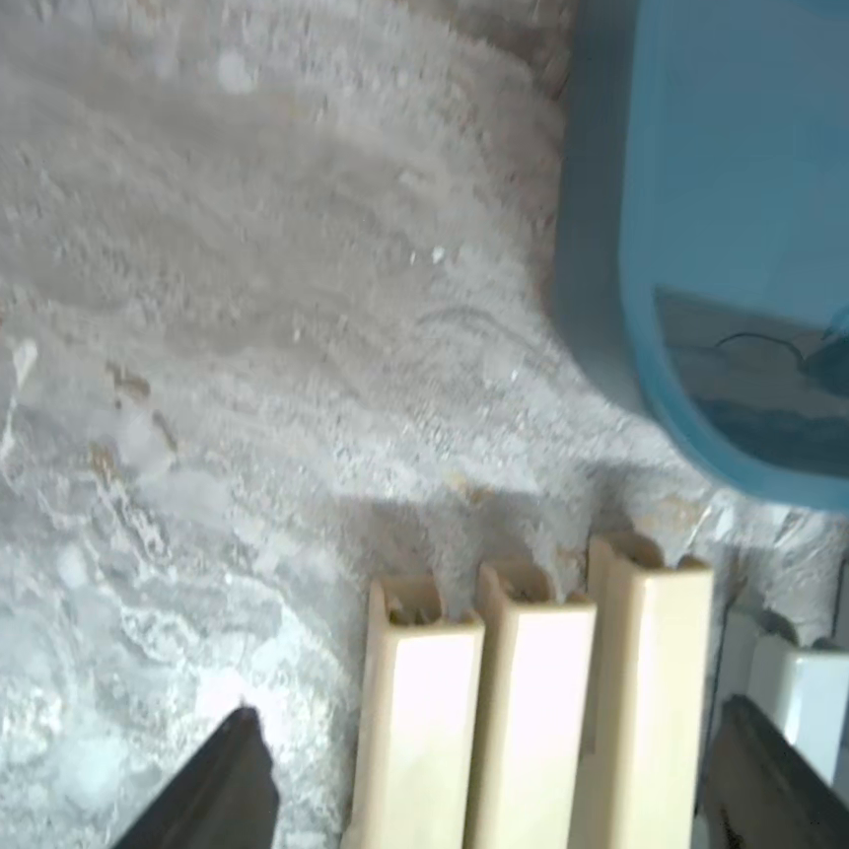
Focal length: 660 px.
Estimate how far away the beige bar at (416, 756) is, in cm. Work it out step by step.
Actual size ≈ 2.9 cm
Opposite edges: (357, 751), (469, 762)
Size in the image = √((469 − 357)² + (762 − 751)²) = 113 px
Distance from the camera = focal length × actual size / size in the image = 660 × 2.9 / 113 = 16.9 cm
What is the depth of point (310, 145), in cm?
18.4
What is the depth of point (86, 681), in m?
0.168
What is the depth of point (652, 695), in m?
0.188
